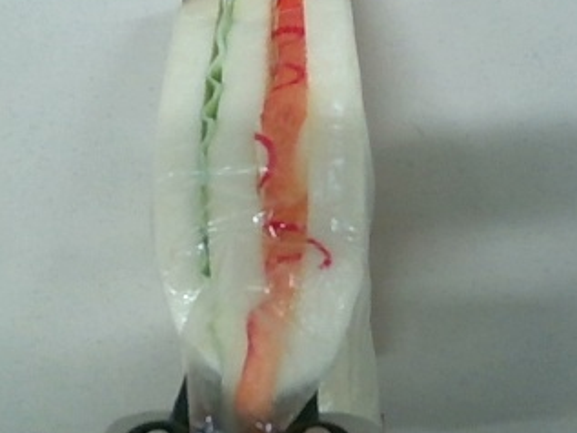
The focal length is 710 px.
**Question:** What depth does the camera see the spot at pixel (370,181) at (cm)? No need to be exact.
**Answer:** About 15 cm.

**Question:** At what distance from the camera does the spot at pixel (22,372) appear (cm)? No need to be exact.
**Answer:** I'd say 26 cm.

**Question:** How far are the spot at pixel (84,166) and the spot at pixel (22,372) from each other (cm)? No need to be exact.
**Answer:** roughly 8 cm

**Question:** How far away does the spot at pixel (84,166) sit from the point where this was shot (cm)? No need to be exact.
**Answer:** The spot at pixel (84,166) sits about 23 cm away.

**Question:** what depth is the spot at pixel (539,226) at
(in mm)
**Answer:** The depth is 229 mm.

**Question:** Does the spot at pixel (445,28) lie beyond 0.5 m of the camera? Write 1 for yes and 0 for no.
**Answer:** 0

